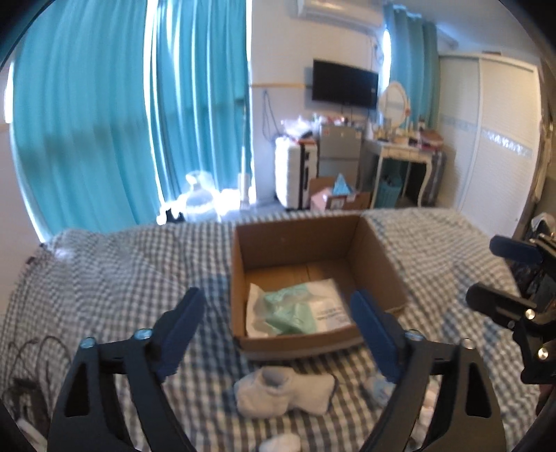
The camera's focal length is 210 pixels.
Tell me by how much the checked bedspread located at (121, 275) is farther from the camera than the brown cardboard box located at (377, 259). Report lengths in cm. Approx. 6.1 cm
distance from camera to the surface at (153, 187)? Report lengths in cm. Approx. 164.0 cm
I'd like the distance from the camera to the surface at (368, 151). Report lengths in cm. Approx. 186.2 cm
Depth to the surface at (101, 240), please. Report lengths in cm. Approx. 46.2 cm
